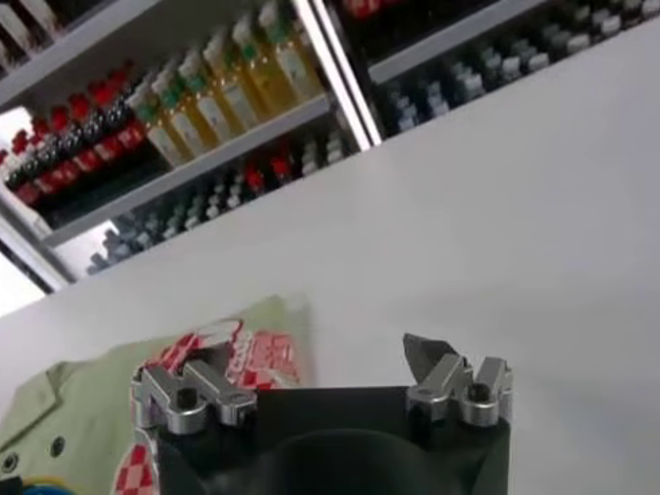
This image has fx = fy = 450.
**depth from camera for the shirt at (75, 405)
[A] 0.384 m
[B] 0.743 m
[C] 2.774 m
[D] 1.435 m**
A

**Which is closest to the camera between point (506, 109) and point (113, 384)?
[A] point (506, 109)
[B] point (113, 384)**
B

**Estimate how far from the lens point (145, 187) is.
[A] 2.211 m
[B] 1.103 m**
B

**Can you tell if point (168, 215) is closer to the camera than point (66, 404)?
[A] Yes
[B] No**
B

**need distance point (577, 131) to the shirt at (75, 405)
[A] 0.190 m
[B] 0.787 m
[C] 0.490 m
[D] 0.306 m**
C

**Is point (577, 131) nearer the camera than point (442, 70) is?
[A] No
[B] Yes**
B

